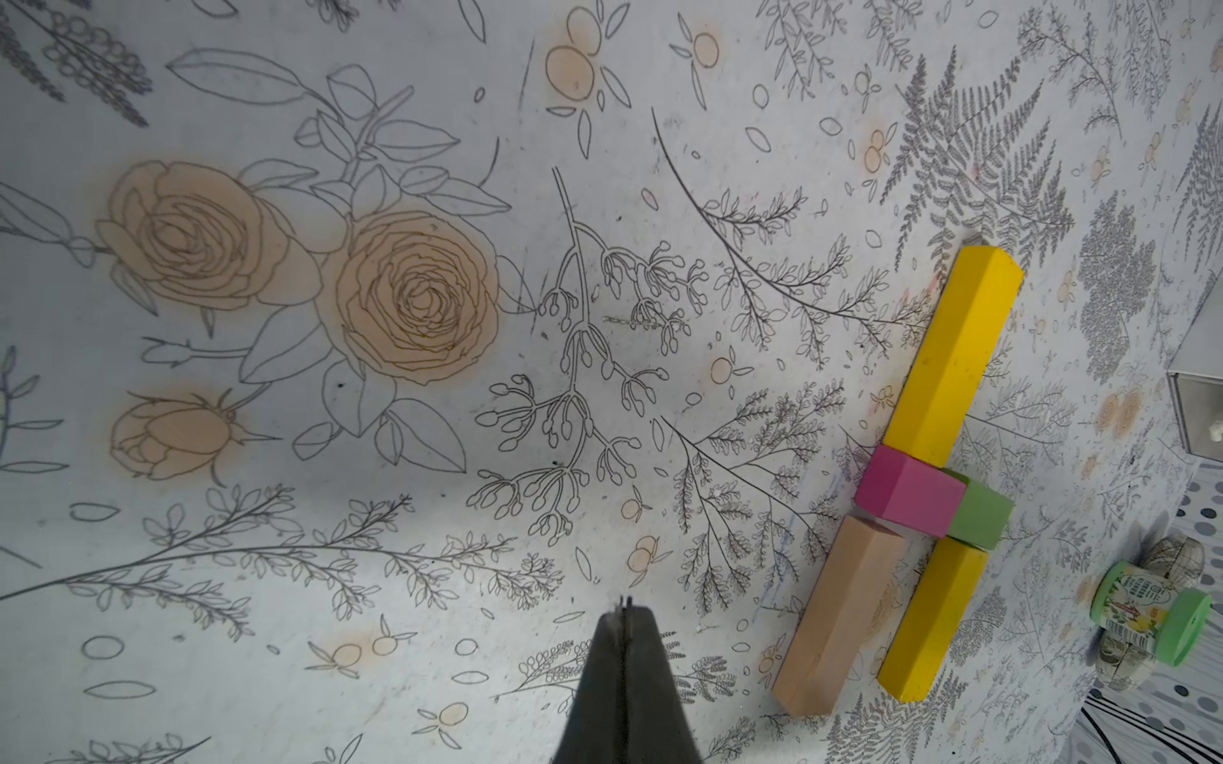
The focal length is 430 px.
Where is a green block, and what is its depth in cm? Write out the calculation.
Position in the image: (978, 523)
Opposite edges: (957, 540), (980, 483)
Size in pixels = √((980 - 957)² + (540 - 483)²) = 61 px
Physical size ≈ 3.2 cm
Distance from the camera = focal length × physical size / size in pixels = 430 × 3.2 / 61 = 22.6 cm
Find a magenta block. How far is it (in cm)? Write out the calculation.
Position in the image: (911, 495)
Opposite edges: (896, 522), (924, 462)
Size in pixels = √((924 - 896)² + (522 - 462)²) = 66 px
Physical size ≈ 2.9 cm
Distance from the camera = focal length × physical size / size in pixels = 430 × 2.9 / 66 = 18.9 cm
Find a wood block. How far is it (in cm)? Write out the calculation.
Position in the image: (864, 555)
Opposite edges: (792, 715), (878, 524)
Size in pixels = √((878 - 792)² + (715 - 524)²) = 209 px
Physical size ≈ 9.7 cm
Distance from the camera = focal length × physical size / size in pixels = 430 × 9.7 / 209 = 20.0 cm
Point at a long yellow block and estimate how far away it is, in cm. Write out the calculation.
Position in the image: (987, 277)
Opposite edges: (924, 339), (986, 365)
Size in pixels = √((986 - 924)² + (365 - 339)²) = 67 px
Physical size ≈ 3.1 cm
Distance from the camera = focal length × physical size / size in pixels = 430 × 3.1 / 67 = 19.9 cm
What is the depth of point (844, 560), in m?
0.20
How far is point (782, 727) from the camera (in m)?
0.23
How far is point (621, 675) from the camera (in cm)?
7.4
